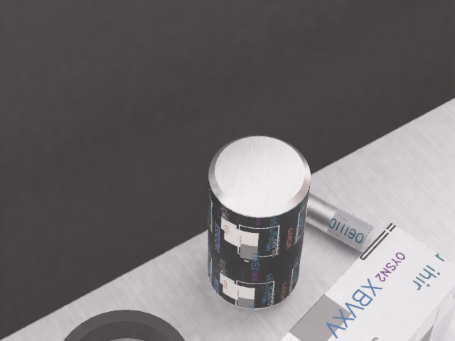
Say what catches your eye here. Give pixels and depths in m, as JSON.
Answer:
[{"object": "can", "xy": [257, 220], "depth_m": 0.716}]

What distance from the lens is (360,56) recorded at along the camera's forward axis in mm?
1051

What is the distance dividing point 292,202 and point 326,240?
13.6 cm

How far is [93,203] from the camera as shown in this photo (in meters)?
0.97

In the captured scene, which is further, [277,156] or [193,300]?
[193,300]

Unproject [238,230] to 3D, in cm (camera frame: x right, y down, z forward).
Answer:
(0.7, 3.9, 72.9)

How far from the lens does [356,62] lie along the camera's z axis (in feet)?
3.46

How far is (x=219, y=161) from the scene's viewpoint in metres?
0.73

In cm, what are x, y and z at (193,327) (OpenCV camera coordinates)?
(-2.4, 11.1, 79.8)

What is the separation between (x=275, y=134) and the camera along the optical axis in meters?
1.06

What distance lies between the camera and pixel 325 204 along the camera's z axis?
2.755 feet

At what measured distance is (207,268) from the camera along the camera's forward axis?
817 millimetres

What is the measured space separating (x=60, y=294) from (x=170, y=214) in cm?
12.5

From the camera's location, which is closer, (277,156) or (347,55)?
(277,156)

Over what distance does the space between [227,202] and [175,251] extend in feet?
0.43

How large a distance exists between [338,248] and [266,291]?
0.08 metres

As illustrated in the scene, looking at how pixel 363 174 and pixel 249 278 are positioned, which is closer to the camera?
pixel 249 278

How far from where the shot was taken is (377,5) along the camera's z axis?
100.7cm
